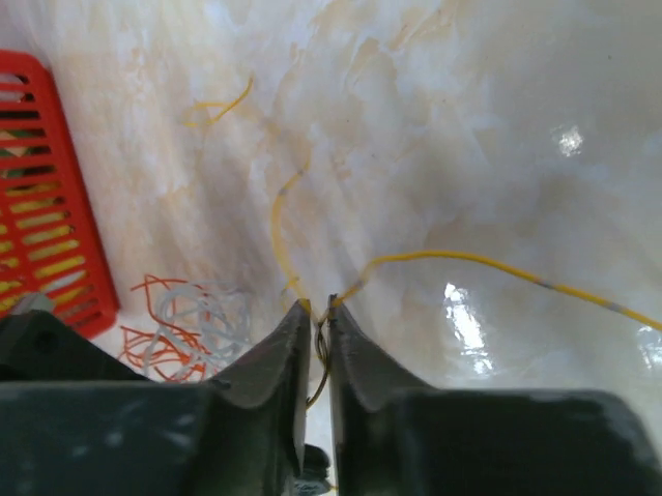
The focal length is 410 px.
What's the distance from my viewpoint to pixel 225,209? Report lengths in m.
0.232 m
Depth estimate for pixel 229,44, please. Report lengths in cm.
18.9 cm
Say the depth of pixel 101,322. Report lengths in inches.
15.3 in
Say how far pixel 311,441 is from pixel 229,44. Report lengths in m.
0.180 m
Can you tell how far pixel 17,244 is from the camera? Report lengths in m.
0.330 m
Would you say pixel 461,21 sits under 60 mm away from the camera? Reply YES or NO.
NO
